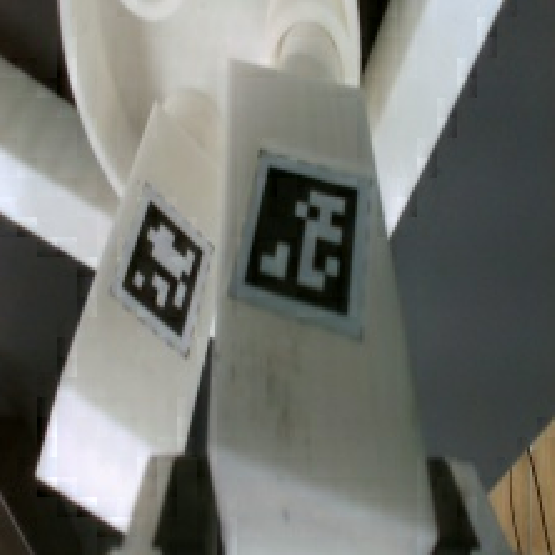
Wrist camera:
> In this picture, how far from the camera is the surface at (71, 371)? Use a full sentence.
In this image, the depth of the surface at (71, 371) is roughly 4.3 inches.
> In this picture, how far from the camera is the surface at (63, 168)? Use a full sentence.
In this image, the depth of the surface at (63, 168) is roughly 6.5 inches.
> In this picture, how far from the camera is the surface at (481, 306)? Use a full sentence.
In this image, the depth of the surface at (481, 306) is roughly 8.1 inches.
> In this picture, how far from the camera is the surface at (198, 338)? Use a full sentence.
In this image, the depth of the surface at (198, 338) is roughly 5.1 inches.
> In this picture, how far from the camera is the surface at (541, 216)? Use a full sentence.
In this image, the depth of the surface at (541, 216) is roughly 7.1 inches.
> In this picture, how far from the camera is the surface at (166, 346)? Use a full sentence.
In this image, the depth of the surface at (166, 346) is roughly 4.9 inches.
